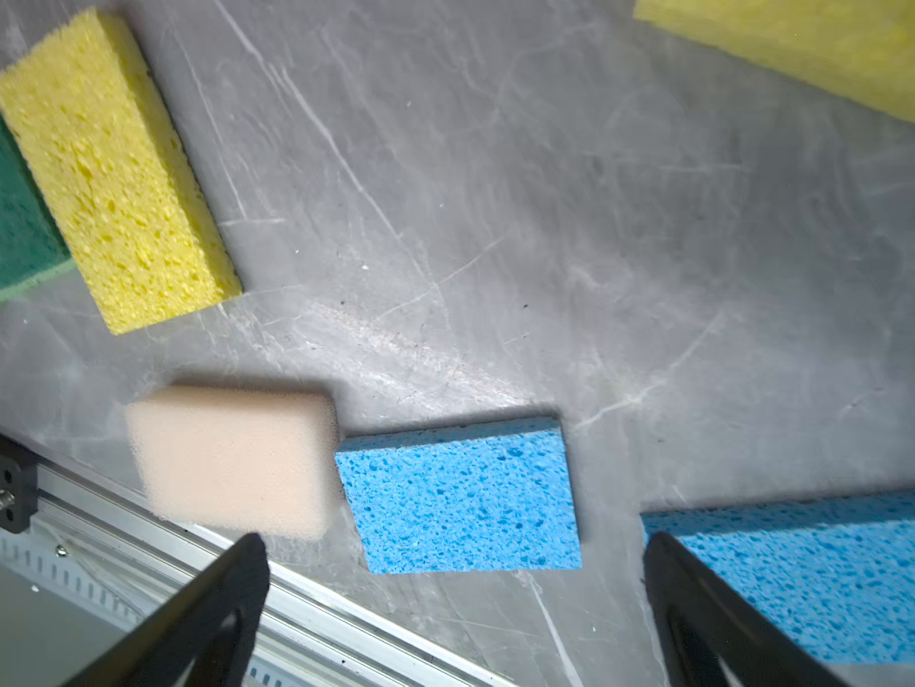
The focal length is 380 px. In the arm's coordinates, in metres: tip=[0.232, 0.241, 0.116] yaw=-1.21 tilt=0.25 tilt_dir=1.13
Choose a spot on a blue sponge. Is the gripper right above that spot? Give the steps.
Blue sponge: pixel (458, 497)
Where the gripper would land: (495, 381)
Offset right in the picture: about -0.017 m
Offset up in the picture: about -0.058 m
Picture right, in the arm's axes = (cos(yaw), sin(yaw)) = (cos(-1.21), sin(-1.21)) = (0.353, -0.936)
Picture up, in the arm's axes = (-sin(yaw), cos(yaw)) = (0.936, 0.353)
Move = offset right * picture right + offset up * picture up = -0.017 * (0.353, -0.936) + (-0.058) * (0.936, 0.353) = (-0.060, -0.005) m
Goal = tip + move = (0.232, 0.241) + (-0.060, -0.005) = (0.172, 0.236) m
Distance to move = sqrt((-0.060)^2 + (-0.005)^2) = 0.060 m
Lined up (within 0.02 m)? 0.060 >= 0.02, so no
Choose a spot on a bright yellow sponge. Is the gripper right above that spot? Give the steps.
Bright yellow sponge: pixel (80, 103)
Where the gripper would land: (495, 381)
Offset right in the picture: about -0.192 m
Offset up in the picture: about 0.120 m
Picture right, in the arm's axes = (cos(yaw), sin(yaw)) = (cos(-1.21), sin(-1.21)) = (0.353, -0.936)
Picture up, in the arm's axes = (-sin(yaw), cos(yaw)) = (0.936, 0.353)
Move = offset right * picture right + offset up * picture up = -0.192 * (0.353, -0.936) + 0.120 * (0.936, 0.353) = (0.045, 0.222) m
Goal = tip + move = (0.232, 0.241) + (0.045, 0.222) = (0.277, 0.463) m
Distance to move = sqrt(0.045^2 + 0.222^2) = 0.227 m
Lined up (within 0.02 m)? 0.227 >= 0.02, so no
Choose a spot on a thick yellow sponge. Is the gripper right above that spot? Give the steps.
Thick yellow sponge: pixel (877, 55)
Where the gripper would land: (495, 381)
Offset right in the picture: about 0.125 m
Offset up in the picture: about 0.125 m
Picture right, in the arm's axes = (cos(yaw), sin(yaw)) = (cos(-1.21), sin(-1.21)) = (0.353, -0.936)
Picture up, in the arm's axes = (-sin(yaw), cos(yaw)) = (0.936, 0.353)
Move = offset right * picture right + offset up * picture up = 0.125 * (0.353, -0.936) + 0.125 * (0.936, 0.353) = (0.161, -0.073) m
Goal = tip + move = (0.232, 0.241) + (0.161, -0.073) = (0.393, 0.168) m
Distance to move = sqrt(0.161^2 + (-0.073)^2) = 0.177 m
Lined up (within 0.02 m)? 0.177 >= 0.02, so no
